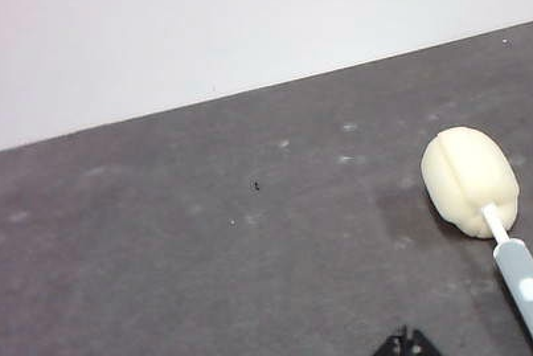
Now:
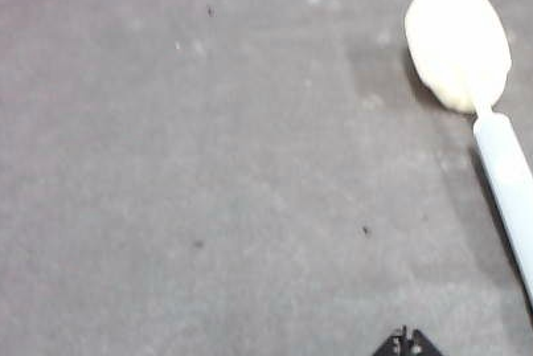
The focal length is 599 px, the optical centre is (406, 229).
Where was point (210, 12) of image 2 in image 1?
[257, 187]
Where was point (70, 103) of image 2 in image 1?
[147, 289]
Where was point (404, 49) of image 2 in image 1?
[424, 189]
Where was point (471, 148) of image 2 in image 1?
[496, 271]
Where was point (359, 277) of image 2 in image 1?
out of view
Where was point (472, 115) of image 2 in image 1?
[492, 239]
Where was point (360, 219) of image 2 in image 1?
hidden
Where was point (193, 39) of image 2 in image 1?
[244, 213]
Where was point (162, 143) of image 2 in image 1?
[225, 312]
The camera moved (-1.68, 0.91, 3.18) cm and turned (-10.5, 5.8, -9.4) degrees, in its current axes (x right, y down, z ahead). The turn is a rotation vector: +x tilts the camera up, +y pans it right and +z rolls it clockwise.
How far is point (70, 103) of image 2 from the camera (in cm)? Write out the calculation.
Match in image 1: (147, 289)
Lens distortion: small
Corrected for the turn = (147, 289) rotated by (10.5, -5.8, 9.4) degrees = (72, 129)
Parallax in y = 129 - 103 = 26 px
Pixels from centre = 129 - 229 = -100 px
Depth = (focal length · move down - pixels from centre · move ahead) / parallax = (599 · 0.91 - (-100) · 3.18) / 26 = (545.09 - (-318)) / 26 = 863.09 / 26 = 33.2 cm
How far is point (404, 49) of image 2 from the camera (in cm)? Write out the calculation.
Match in image 1: (424, 189)
Lens distortion: small
Corrected for the turn = (424, 189) rotated by (10.5, -5.8, 9.4) degrees = (379, 75)
Parallax in y = 75 - 49 = 26 px
Pixels from centre = 75 - 229 = -154 px
Depth = (focal length · move down - pixels from centre · move ahead) / parallax = (599 · 0.91 - (-154) · 3.18) / 26 = (545.09 - (-489.72)) / 26 = 1034.81 / 26 = 39.8 cm
